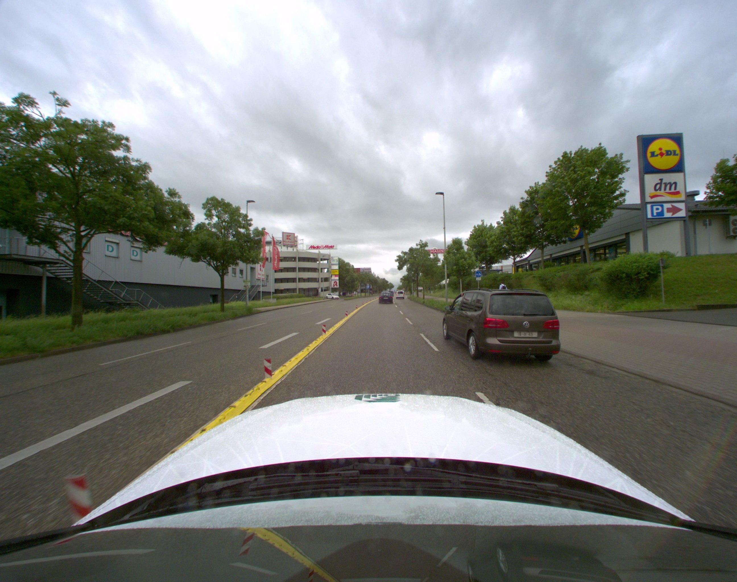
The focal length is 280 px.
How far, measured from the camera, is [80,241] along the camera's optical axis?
1109cm

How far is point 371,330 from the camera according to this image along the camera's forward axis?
1087 centimetres

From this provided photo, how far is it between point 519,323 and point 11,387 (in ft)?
29.7

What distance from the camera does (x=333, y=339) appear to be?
9019 mm

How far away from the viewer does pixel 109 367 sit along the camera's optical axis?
6.25m

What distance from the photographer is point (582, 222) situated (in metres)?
24.3

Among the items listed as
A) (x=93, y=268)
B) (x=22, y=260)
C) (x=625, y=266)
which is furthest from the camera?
(x=93, y=268)

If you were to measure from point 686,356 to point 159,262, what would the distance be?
41.3 metres

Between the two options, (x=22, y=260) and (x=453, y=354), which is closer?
(x=453, y=354)

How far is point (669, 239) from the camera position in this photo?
75.4ft

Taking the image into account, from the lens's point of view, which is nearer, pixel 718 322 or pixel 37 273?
pixel 718 322

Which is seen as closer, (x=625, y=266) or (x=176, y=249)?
(x=625, y=266)

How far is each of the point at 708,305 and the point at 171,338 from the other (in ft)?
77.4

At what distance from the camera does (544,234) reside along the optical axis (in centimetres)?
2985

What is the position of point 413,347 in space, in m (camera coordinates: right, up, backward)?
(1.07, -1.56, -7.48)

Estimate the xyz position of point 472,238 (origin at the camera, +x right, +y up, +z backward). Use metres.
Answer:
(17.48, 8.98, -48.96)

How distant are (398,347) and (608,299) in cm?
1576

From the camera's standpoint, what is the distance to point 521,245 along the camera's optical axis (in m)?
36.6

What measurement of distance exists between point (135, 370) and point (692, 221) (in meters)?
34.6

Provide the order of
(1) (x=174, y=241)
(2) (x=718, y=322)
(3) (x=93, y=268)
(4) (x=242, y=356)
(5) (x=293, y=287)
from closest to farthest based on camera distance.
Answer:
(4) (x=242, y=356) → (2) (x=718, y=322) → (1) (x=174, y=241) → (3) (x=93, y=268) → (5) (x=293, y=287)

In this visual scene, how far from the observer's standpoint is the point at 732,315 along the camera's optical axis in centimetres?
1088

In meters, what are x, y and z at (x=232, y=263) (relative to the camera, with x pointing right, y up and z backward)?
(-10.39, 1.87, -20.34)

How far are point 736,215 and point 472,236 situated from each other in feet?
101
